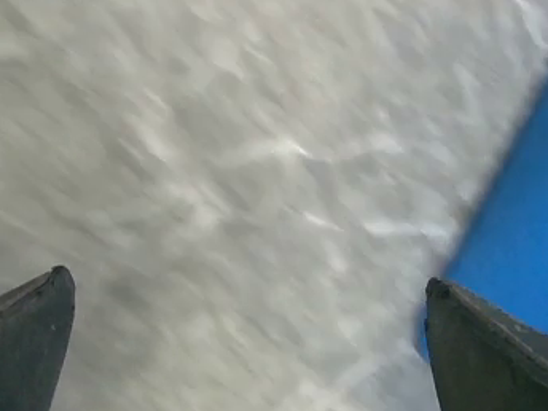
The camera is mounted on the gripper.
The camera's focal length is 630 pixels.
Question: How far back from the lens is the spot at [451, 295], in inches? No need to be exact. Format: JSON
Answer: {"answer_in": 5}

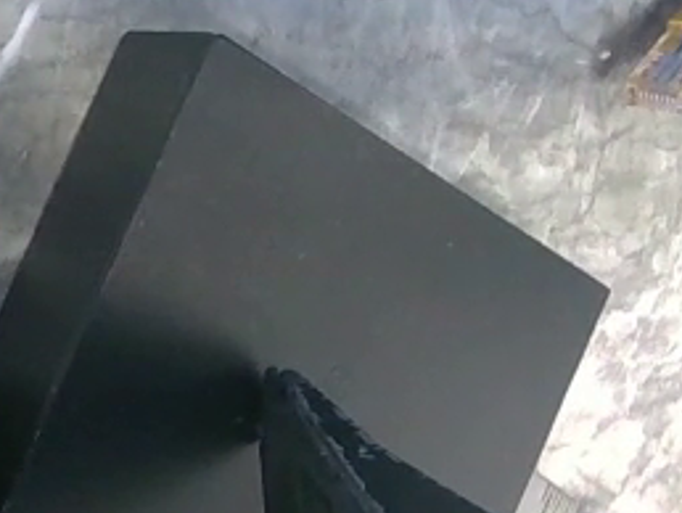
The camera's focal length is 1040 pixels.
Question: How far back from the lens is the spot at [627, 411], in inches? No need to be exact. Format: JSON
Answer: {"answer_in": 10}

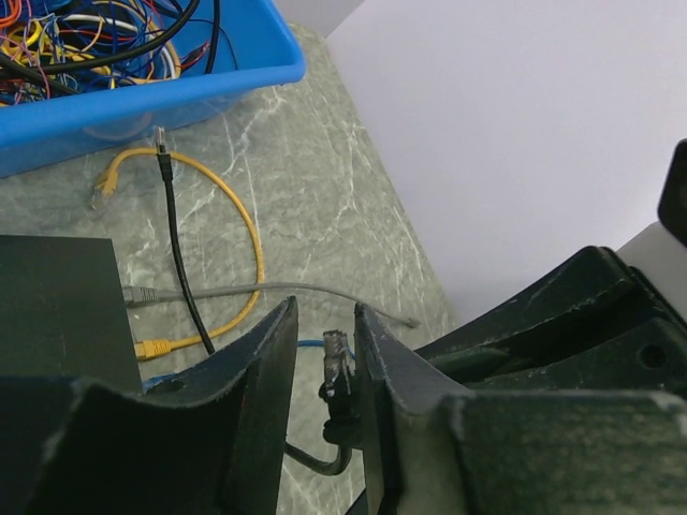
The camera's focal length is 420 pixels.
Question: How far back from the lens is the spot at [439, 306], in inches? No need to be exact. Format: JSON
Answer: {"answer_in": 31}

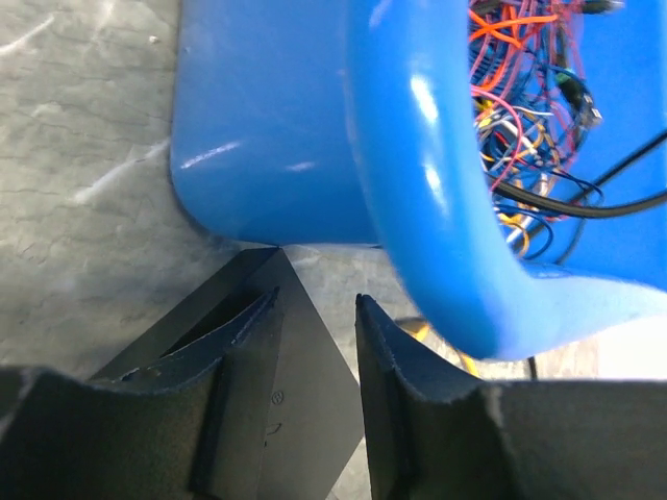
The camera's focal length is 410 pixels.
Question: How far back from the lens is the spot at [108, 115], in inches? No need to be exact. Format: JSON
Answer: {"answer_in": 5}

